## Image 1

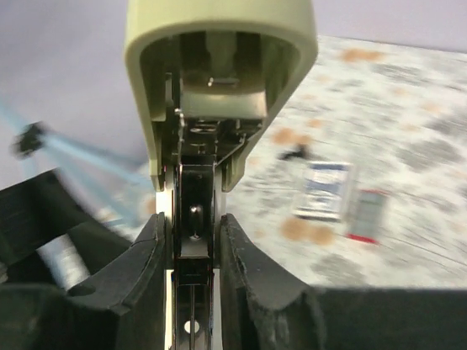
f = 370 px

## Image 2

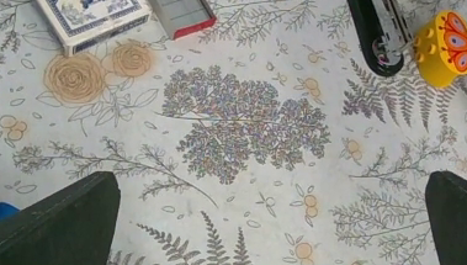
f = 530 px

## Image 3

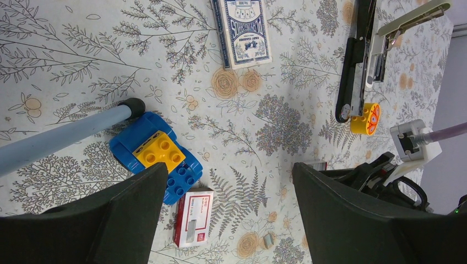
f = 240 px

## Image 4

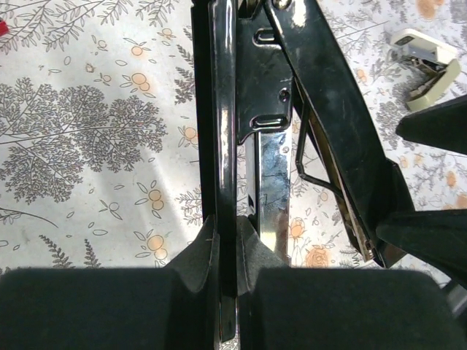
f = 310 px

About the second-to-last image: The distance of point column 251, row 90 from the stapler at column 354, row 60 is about 22.7cm.
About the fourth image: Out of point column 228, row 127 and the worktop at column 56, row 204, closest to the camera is point column 228, row 127.
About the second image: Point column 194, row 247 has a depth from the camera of 35.6cm.
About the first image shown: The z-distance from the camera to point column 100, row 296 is 6.8cm.
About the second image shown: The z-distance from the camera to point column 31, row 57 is 36.5cm.
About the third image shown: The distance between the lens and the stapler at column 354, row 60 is 42.0cm.
